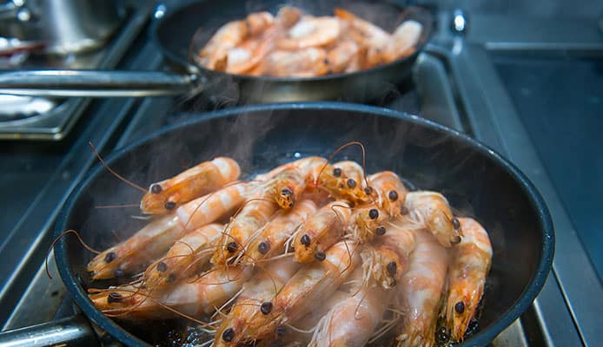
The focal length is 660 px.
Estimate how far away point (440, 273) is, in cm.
42.6
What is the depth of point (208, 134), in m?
0.51
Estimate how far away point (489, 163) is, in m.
0.46
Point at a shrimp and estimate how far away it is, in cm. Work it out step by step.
Position in the image: (173, 296)
Endpoints: (98, 308), (249, 277)
Span in the image = √((249 - 98)² + (308 - 277)²) = 154 px
Real span ≈ 9.5 cm
Distance = focal length · real span / span in the image = 660 · 9.5 / 154 = 40.7 cm
